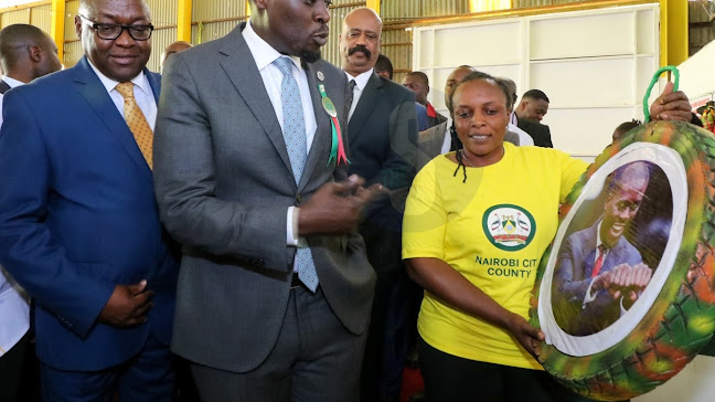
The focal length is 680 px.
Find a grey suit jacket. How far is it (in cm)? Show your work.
Pixel: (244, 204)
Edge pixels: (221, 39), (264, 357)
Size in the image = √((264 - 221)² + (357 - 39)²) = 321 px
Real size ≈ 68.3 cm
Depth = focal length · real size / size in the image = 680 · 68.3 / 321 = 144.7 cm
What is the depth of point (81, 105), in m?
1.695
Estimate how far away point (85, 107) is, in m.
1.697
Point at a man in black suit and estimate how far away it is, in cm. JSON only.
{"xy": [385, 167], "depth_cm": 208.3}
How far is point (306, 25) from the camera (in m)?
1.496
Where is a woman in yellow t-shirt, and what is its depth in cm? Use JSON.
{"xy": [489, 282], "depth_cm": 169.2}
